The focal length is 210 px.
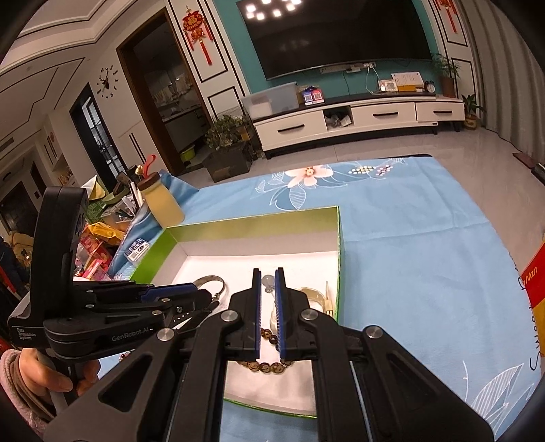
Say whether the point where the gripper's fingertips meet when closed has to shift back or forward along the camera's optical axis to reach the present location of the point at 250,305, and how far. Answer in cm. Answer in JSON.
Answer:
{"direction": "back", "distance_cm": 4.1}

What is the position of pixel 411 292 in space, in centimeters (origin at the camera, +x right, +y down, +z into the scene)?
(15.5, 7.9, 18.1)

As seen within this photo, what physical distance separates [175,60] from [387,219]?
14.190 feet

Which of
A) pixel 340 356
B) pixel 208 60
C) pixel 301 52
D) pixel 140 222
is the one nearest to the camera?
pixel 340 356

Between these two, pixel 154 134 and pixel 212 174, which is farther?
pixel 154 134

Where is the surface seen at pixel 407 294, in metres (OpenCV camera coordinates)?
(0.150, 0.080, 0.182)

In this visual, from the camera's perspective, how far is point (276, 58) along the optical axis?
1.469 metres

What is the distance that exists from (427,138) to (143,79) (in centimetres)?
328.3

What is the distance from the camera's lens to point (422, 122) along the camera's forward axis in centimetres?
131.8

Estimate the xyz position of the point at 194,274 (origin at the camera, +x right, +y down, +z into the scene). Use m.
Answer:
(-0.122, 0.086, 0.320)

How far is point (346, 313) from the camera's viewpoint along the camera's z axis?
196mm

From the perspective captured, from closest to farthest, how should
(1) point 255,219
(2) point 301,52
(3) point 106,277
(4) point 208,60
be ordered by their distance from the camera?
1. (1) point 255,219
2. (3) point 106,277
3. (2) point 301,52
4. (4) point 208,60

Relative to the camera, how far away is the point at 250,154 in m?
1.892

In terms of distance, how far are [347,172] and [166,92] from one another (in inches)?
169.05

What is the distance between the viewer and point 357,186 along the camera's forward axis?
36.7 centimetres

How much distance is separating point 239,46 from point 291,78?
0.603 m

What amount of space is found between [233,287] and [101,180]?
3955 millimetres

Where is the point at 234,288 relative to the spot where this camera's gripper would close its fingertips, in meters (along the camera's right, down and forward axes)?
(-0.048, 0.055, 0.143)

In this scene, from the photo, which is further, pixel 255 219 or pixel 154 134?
pixel 154 134

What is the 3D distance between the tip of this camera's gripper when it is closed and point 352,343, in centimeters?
7.2

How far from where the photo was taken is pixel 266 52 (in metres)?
1.442

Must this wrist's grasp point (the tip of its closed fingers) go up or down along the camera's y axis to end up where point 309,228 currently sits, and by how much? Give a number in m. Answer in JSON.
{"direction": "up", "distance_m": 0.027}

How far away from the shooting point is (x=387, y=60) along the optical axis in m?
1.252

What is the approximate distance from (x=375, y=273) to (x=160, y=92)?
4471 mm

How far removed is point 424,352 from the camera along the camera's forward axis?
127mm

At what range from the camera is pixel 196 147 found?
323.8 centimetres

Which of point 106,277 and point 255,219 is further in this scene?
point 106,277
